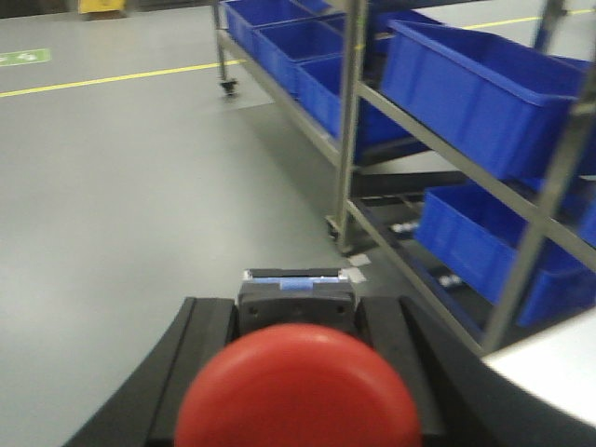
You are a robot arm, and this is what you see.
Q: What is the distance between the camera and the red button @ x=298, y=396 (metres)? Use a full sentence.
A: By my estimate, the red button @ x=298, y=396 is 0.07 m from the camera.
Q: How far is the spot at pixel x=273, y=135 from where the picture was taken (metres)? Use a full sentence.
A: The estimated depth of the spot at pixel x=273, y=135 from the camera is 2.39 m.
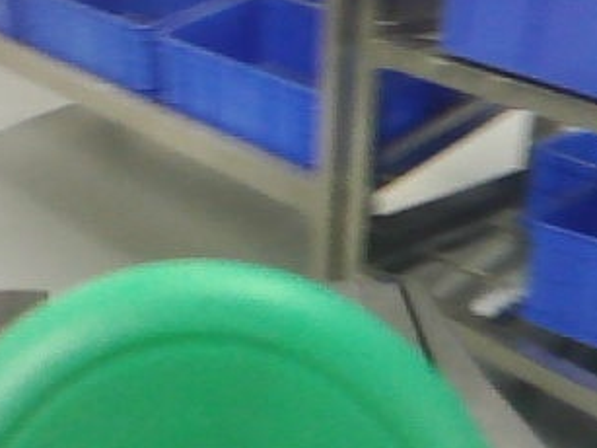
Q: What is the distance between the camera and the spot at pixel x=144, y=203 (metres)? Use a full sentence.
A: By my estimate, the spot at pixel x=144, y=203 is 2.25 m from the camera.
Q: How far is the spot at pixel x=321, y=324 from where the picture was taken (metres)? Use a full sentence.
A: The estimated depth of the spot at pixel x=321, y=324 from the camera is 0.07 m.
